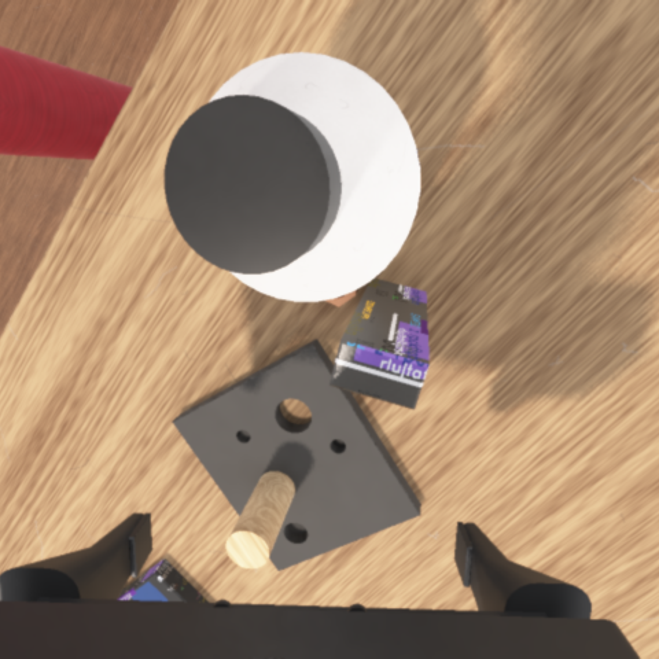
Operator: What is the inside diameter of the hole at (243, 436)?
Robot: 7 mm
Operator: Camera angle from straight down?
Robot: 20°
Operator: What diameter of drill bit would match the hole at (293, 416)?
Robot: 18 mm
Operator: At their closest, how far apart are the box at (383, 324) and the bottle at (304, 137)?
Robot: 12 mm
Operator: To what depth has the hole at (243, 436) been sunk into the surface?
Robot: 4 mm
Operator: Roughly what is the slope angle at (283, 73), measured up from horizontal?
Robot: 57°
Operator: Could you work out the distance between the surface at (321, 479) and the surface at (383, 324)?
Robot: 118 mm
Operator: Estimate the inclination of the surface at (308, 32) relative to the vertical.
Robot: 90°
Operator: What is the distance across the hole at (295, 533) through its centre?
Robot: 13 mm
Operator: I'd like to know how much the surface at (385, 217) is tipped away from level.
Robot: 57°
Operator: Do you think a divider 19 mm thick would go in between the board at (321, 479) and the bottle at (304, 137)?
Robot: yes
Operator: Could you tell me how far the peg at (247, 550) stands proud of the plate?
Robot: 44 mm
